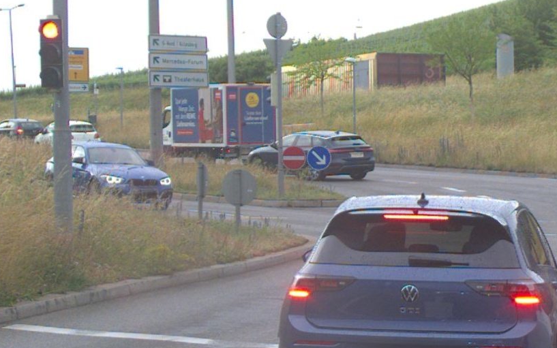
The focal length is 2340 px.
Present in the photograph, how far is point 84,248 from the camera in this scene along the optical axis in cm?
2583

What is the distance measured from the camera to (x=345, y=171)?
57.3 meters

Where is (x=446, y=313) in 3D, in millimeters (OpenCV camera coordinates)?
(1013, 836, 14029)

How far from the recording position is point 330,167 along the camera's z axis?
57.0 meters

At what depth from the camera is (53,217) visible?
25.6m

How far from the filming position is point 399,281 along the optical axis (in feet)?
46.1

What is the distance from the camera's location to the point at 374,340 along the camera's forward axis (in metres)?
14.1

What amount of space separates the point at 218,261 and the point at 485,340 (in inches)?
690

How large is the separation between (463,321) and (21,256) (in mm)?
10508

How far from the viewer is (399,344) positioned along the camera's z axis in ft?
46.0

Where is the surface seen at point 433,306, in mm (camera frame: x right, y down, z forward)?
(935, 793, 14047)

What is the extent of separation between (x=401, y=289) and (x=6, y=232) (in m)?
9.90

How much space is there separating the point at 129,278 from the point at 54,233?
2.21 m

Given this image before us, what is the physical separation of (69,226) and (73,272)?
0.55m

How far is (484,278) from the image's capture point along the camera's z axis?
14107 mm

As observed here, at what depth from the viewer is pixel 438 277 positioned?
1407cm

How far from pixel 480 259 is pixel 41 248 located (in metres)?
10.9

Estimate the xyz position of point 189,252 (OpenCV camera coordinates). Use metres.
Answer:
(-1.12, 0.98, 29.36)
